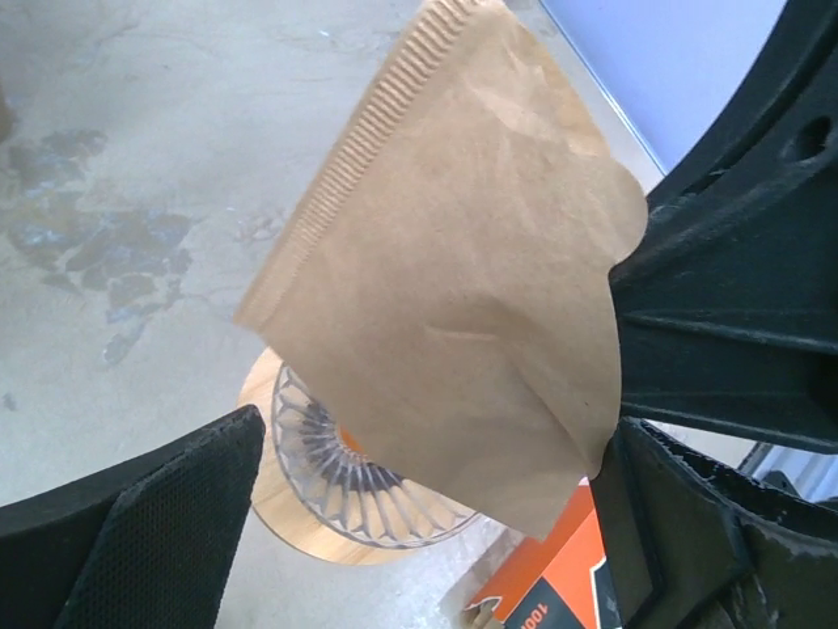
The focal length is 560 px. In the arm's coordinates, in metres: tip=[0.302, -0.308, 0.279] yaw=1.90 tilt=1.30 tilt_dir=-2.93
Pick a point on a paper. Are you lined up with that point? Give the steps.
Paper: pixel (427, 300)
Where the gripper would land if lowered vertically: (431, 411)
Error right in the picture ≈ -0.017 m
Error up in the picture ≈ 0.009 m
Picture right, in the arm's axes = (cos(yaw), sin(yaw)) = (cos(1.90), sin(1.90)) = (-0.323, 0.946)
Picture up, in the arm's axes = (-sin(yaw), cos(yaw)) = (-0.946, -0.323)
Move = error right * picture right + error up * picture up = -0.017 * (-0.323, 0.946) + 0.009 * (-0.946, -0.323) = (-0.003, -0.019) m
Goal = tip + move = (0.302, -0.308) + (-0.003, -0.019) = (0.299, -0.327) m
Length of the move = sqrt((-0.003)^2 + (-0.019)^2) = 0.019 m
Lined up (within 0.02 m)? 0.019 < 0.02, so yes
